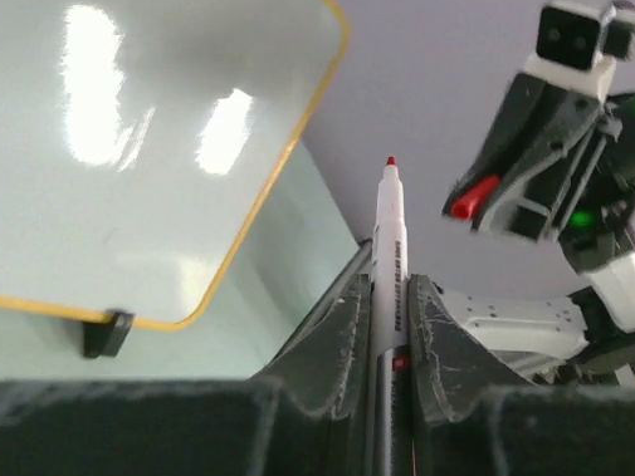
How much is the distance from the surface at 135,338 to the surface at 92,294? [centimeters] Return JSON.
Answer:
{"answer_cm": 7.5}
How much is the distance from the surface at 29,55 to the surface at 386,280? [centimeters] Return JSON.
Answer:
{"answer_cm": 25.0}
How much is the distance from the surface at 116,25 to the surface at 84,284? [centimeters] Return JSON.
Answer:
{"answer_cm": 16.1}
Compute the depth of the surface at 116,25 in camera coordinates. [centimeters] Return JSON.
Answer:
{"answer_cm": 31.4}
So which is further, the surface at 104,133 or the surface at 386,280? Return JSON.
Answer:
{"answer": "surface at 104,133"}
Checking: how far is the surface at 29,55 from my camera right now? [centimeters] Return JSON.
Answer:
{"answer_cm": 29.4}
